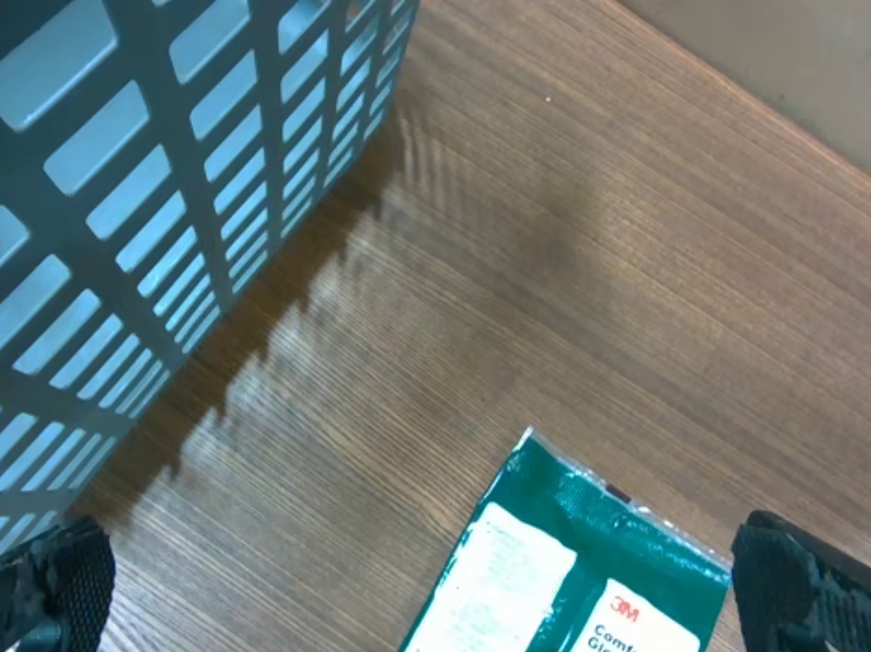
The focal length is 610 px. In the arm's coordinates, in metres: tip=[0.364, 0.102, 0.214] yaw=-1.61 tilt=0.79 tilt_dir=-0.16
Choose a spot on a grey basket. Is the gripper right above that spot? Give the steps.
Grey basket: at (93, 147)
Going straight down, the gripper lands at: (367, 544)
Gap right in the picture ≈ -0.069 m
Gap up in the picture ≈ 0.080 m
Picture right, in the arm's axes = (cos(yaw), sin(yaw)) = (cos(-1.61), sin(-1.61)) = (-0.039, -0.999)
Picture up, in the arm's axes = (-sin(yaw), cos(yaw)) = (0.999, -0.039)
Move = gap right × picture right + gap up × picture up = -0.069 × (-0.039, -0.999) + 0.080 × (0.999, -0.039) = (0.083, 0.066) m
Target = tip + move = (0.364, 0.102) + (0.083, 0.066) = (0.447, 0.168) m
Length of the move = √(0.083² + 0.066²) = 0.106 m
Lined up (within 0.02 m)? 0.106 ≥ 0.02, so no
